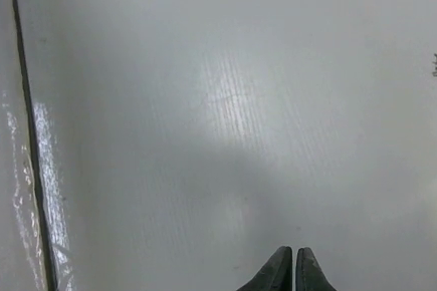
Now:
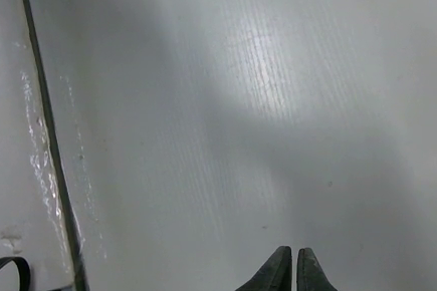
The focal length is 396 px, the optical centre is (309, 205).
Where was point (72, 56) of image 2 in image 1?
[62, 105]
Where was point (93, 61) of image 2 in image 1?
[82, 110]
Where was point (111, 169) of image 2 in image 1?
[92, 210]
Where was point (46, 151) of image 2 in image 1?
[31, 192]
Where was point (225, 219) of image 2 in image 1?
[200, 259]
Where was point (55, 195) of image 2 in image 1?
[37, 233]
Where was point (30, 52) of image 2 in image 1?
[21, 100]
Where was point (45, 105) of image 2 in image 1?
[32, 149]
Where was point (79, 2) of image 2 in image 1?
[72, 57]
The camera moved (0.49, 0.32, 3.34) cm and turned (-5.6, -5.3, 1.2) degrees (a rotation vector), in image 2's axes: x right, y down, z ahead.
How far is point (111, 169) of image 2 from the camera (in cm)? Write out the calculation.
Match in image 1: (92, 210)
Lens distortion: small
Corrected for the turn = (92, 210) rotated by (5.6, 5.3, -1.2) degrees = (137, 176)
Disparity in x = 137 - 111 = 26 px
Pixels from centre = 137 - 309 = -172 px
Depth = (focal length * move right - pixels from centre * move ahead) / disparity = (396 * 0.49 - (-172) * 3.34) / 26 = (194.04 - (-574.48)) / 26 = 768.52 / 26 = 29.6 cm
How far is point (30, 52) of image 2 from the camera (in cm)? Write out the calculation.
Match in image 1: (21, 100)
Lens distortion: small
Corrected for the turn = (21, 100) rotated by (5.6, 5.3, -1.2) degrees = (64, 71)
Disparity in x = 64 - 30 = 34 px
Pixels from centre = 64 - 309 = -245 px
Depth = (focal length * move right - pixels from centre * move ahead) / disparity = (396 * 0.49 - (-245) * 3.34) / 34 = (194.04 - (-818.3)) / 34 = 1012.34 / 34 = 29.8 cm
